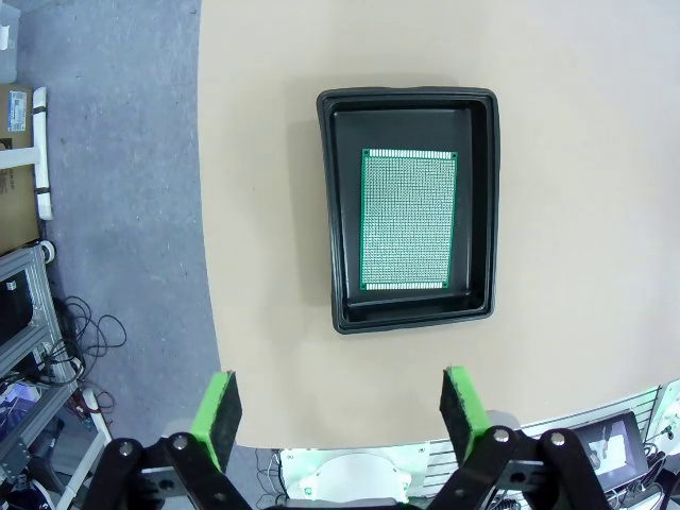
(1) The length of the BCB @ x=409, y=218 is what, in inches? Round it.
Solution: ~5 inches
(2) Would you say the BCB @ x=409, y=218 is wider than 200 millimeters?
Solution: Nope
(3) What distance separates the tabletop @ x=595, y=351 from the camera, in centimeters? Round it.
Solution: ~38 centimeters
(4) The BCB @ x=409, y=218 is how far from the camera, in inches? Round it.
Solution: ~12 inches
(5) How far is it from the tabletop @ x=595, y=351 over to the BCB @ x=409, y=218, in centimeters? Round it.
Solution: ~29 centimeters
